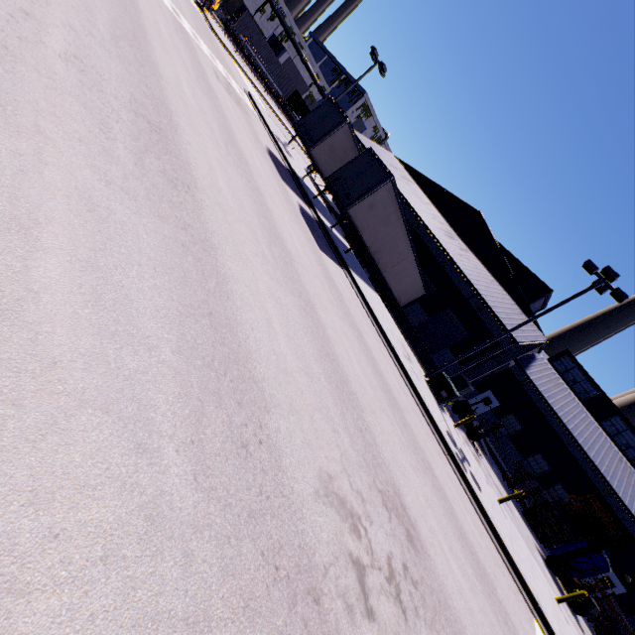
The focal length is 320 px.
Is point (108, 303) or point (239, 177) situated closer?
point (108, 303)

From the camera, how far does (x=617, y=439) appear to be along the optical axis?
27.0 m

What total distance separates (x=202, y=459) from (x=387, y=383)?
8839 millimetres

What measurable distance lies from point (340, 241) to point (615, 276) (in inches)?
550

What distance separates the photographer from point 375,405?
28.5 ft

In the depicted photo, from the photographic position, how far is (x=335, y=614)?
3471 mm

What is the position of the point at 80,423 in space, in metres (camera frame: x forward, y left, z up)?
(2.44, 1.82, -0.81)

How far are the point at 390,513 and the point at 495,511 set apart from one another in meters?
10.5

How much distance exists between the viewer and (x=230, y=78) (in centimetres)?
2269

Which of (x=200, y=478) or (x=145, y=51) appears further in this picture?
(x=145, y=51)

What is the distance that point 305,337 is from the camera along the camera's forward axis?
283 inches

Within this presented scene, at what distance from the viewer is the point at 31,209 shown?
312 centimetres

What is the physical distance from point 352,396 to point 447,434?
8765 mm

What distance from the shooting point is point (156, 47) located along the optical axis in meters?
10.5

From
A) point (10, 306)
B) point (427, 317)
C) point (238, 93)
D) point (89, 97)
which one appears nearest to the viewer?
point (10, 306)

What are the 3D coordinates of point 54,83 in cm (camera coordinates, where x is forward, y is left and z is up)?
(460, 381, 338)

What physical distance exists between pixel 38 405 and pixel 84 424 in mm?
334

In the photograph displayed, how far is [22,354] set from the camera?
237cm

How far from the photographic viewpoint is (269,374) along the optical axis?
5066 mm

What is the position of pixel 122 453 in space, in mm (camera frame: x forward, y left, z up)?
(2562, 1574, -1101)

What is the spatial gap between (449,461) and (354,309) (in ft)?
23.1

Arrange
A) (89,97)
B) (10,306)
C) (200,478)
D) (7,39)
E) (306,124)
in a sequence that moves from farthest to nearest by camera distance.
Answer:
1. (306,124)
2. (89,97)
3. (7,39)
4. (200,478)
5. (10,306)

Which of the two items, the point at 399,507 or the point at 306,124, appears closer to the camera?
the point at 399,507
